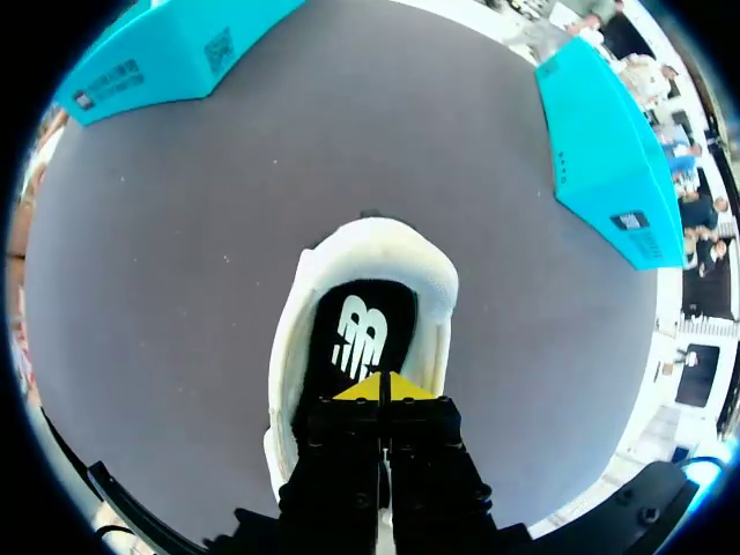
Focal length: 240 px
Query: Does the gap between the lens and pixel (279,125) exceed 300 mm? Answer in JSON.
Result: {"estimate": false}
Query: What's the distance to pixel (475,275) from the camera position (millimetres)? Answer in JSON.
Result: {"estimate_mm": 202}
Query: How far away from the viewer does pixel (502,370) sit (millimetres)? Answer in JSON.
Result: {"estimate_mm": 211}
Query: Estimate depth: pixel (253,293). In millimetres, please. Answer in JSON.
Result: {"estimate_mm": 161}
Query: From the camera's point of view, is pixel (508,186) more than 100 mm away? Answer in JSON.
Result: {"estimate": true}
Query: What is the depth value of pixel (437,207) (millimetres)? Answer in JSON.
Result: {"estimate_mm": 194}
Query: What's the as-the-crow-flies distance from pixel (508,186) to pixel (437,207) (millimetres)? Answer in JSON.
Result: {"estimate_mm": 92}
